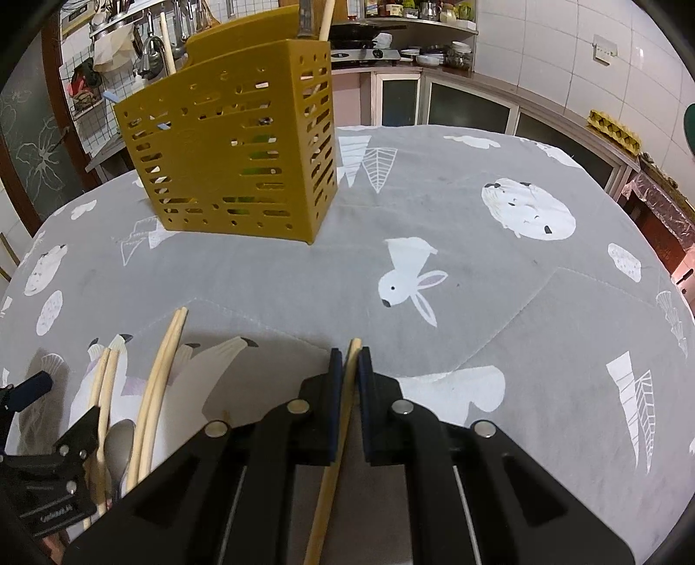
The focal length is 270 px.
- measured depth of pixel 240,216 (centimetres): 17
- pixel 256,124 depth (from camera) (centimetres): 12
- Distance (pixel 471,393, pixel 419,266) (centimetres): 8
